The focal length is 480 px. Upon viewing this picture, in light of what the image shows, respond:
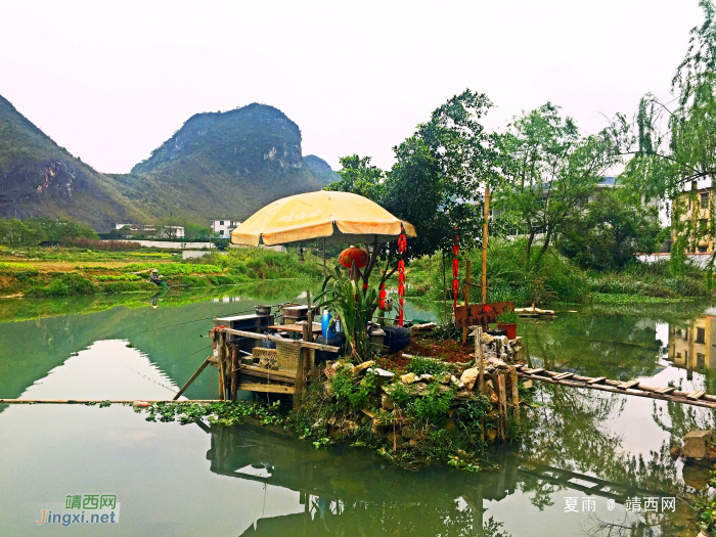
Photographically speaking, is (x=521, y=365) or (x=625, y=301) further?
(x=625, y=301)

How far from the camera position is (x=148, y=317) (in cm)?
1864

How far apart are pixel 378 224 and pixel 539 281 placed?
650 inches

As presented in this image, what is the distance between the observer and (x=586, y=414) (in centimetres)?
781

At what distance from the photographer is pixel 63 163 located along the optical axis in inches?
2557

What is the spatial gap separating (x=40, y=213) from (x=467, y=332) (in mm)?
64845

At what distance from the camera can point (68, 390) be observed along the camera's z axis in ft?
30.7

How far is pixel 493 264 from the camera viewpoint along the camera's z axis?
21.0m

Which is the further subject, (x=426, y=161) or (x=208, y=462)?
(x=426, y=161)

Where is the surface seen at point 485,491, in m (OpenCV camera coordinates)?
(1.42, 2.49, 5.38)

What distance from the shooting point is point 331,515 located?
5.09 meters

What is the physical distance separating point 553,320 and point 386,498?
553 inches

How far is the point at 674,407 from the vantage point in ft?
26.8

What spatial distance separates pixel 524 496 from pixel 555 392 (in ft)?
13.7

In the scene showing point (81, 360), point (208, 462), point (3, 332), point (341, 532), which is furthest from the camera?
point (3, 332)

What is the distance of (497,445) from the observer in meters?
6.23

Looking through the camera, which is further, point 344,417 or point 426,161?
point 426,161

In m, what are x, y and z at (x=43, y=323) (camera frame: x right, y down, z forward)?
(-11.20, 1.97, 17.19)

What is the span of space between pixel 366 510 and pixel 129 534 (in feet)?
7.64

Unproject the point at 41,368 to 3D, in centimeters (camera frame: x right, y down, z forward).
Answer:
(-729, 231, 1112)

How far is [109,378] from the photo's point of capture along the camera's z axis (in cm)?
1012

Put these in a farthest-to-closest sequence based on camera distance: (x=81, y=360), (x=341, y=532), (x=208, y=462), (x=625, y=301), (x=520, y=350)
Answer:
(x=625, y=301), (x=81, y=360), (x=520, y=350), (x=208, y=462), (x=341, y=532)

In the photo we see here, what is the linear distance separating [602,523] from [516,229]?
2065cm
